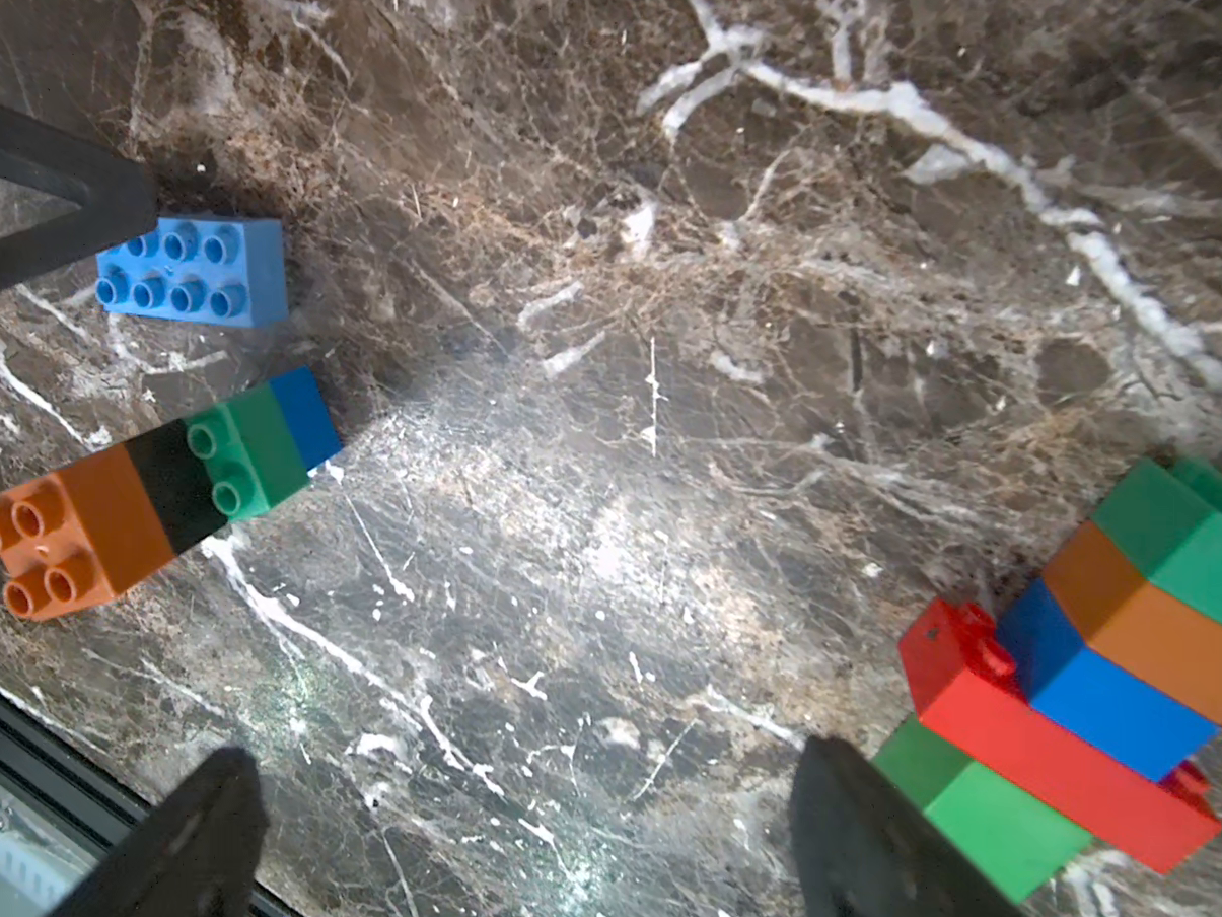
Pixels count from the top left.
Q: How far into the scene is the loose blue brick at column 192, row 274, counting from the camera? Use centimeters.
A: around 22 centimeters
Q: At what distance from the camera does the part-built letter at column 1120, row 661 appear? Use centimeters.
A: around 16 centimeters
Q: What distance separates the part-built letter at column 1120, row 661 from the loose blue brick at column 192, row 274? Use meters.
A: around 0.27 meters
